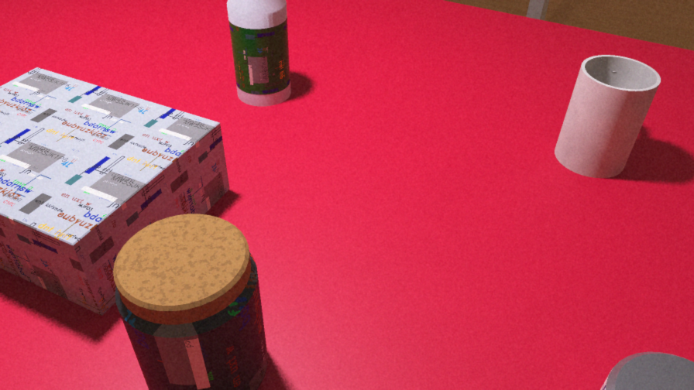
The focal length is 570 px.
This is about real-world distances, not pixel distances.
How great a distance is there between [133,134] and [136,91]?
220 millimetres

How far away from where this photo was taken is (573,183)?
0.546 meters

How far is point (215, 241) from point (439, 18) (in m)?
0.627

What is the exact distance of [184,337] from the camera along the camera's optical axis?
0.297 meters

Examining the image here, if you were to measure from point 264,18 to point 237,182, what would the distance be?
0.174 m

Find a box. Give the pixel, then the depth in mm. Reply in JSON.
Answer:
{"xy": [94, 179], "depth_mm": 420}

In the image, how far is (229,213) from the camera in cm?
50.4

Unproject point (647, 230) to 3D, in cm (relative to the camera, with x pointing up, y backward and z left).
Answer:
(-3.1, -49.9, -26.4)

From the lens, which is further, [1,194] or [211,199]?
[211,199]

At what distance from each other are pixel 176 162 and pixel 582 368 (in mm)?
333

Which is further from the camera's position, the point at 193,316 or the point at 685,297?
the point at 685,297

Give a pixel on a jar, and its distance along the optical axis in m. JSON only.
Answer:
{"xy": [192, 305], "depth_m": 0.289}

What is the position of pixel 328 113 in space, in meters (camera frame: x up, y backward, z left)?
(0.091, -0.634, 0.021)

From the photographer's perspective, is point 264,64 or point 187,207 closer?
point 187,207

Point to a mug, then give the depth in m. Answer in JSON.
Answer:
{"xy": [606, 114], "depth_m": 0.511}

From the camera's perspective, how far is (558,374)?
387mm

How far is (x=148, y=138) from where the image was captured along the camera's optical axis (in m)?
0.461

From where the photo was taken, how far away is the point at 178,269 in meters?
0.306

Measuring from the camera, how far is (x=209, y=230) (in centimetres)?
32.9

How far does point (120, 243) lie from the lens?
1.346 feet
